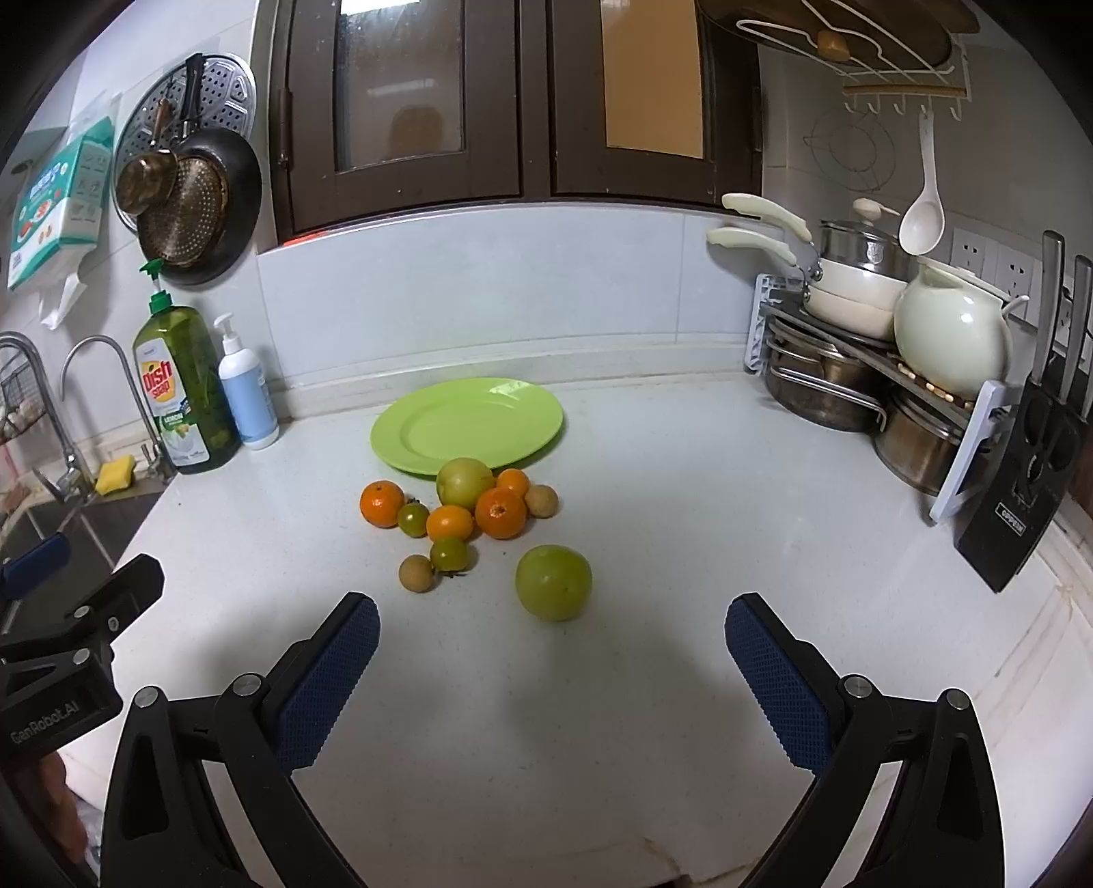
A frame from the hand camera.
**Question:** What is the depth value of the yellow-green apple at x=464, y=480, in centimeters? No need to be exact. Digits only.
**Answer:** 34

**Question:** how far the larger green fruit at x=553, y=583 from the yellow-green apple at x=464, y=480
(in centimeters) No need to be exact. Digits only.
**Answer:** 13

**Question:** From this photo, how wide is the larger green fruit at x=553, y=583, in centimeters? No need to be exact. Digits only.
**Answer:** 5

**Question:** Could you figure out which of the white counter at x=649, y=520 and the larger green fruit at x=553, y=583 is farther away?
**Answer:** white counter

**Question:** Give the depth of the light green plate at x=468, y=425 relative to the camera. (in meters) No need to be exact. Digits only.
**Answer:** 0.48

